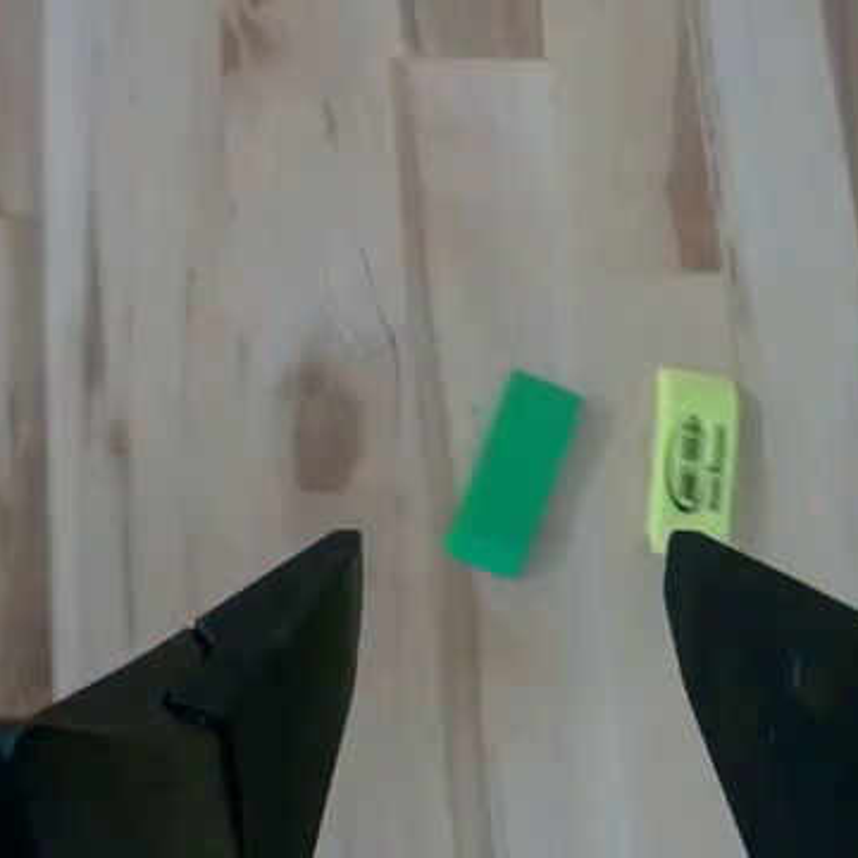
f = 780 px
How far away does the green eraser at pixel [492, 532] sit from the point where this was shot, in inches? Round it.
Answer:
8
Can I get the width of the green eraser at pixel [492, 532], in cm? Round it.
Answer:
2
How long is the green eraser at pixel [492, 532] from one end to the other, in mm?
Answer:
49
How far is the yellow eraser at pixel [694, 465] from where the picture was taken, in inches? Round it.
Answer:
8
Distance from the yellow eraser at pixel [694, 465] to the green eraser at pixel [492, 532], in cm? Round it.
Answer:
6
